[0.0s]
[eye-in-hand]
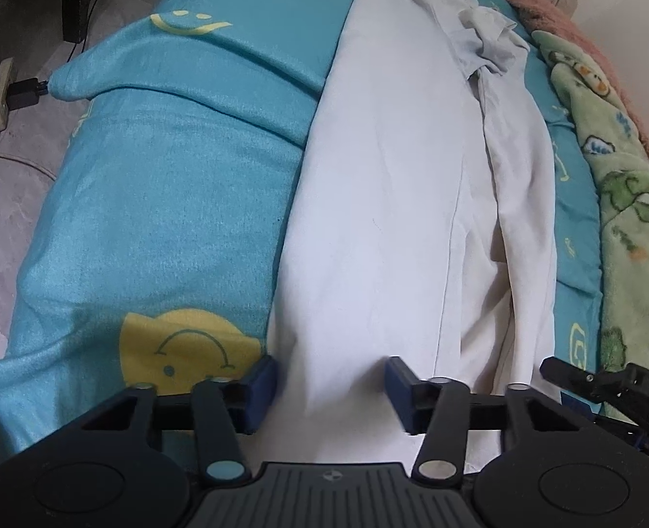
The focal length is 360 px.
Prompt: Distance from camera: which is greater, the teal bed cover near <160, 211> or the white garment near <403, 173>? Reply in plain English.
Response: I think the white garment.

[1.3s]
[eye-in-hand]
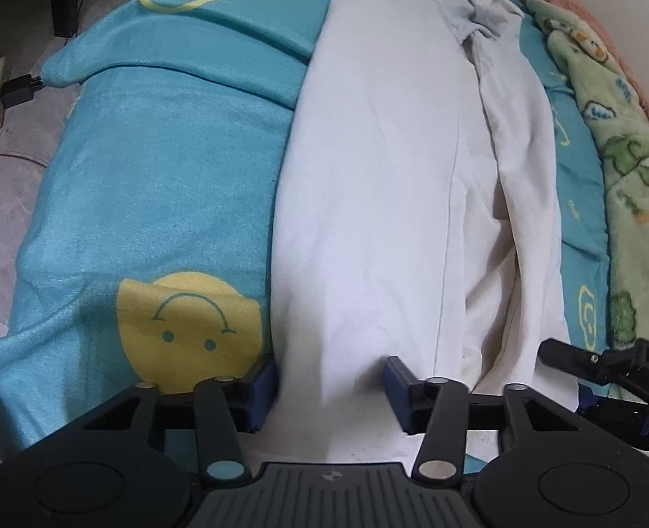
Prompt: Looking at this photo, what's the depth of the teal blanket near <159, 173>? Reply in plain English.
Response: Somewhere near 17.1 cm.

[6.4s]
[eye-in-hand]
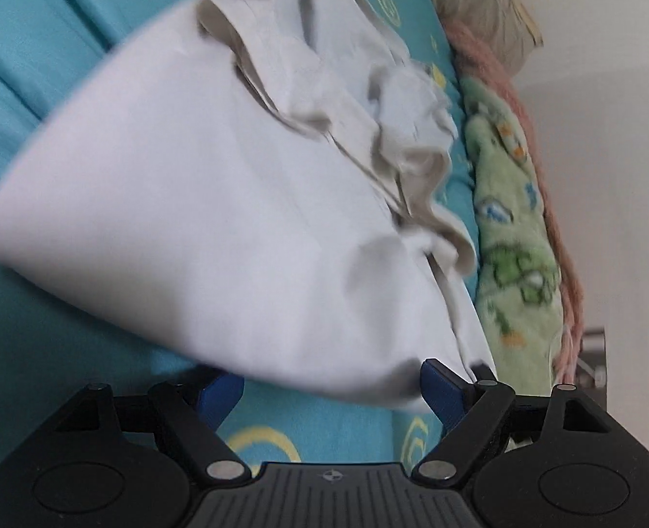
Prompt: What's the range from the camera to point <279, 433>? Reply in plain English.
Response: I'd say 17.1 cm.

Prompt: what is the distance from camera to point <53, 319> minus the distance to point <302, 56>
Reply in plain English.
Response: About -10.9 cm.

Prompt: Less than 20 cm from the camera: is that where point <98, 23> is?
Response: Yes

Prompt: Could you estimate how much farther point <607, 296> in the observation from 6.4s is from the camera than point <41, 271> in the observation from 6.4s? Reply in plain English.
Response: Depth difference is 63.3 cm.

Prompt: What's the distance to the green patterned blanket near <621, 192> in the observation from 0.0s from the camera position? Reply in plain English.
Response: Depth: 49.6 cm.

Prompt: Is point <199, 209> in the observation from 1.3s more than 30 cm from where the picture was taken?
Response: No

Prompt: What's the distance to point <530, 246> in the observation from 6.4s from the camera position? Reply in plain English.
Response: Depth: 59.1 cm.

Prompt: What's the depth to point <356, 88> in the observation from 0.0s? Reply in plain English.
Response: About 23.5 cm.

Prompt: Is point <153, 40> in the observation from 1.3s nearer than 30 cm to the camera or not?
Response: Yes

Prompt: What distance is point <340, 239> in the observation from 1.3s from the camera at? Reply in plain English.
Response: I'd estimate 17.1 cm.

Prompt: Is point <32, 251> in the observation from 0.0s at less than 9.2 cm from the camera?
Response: No

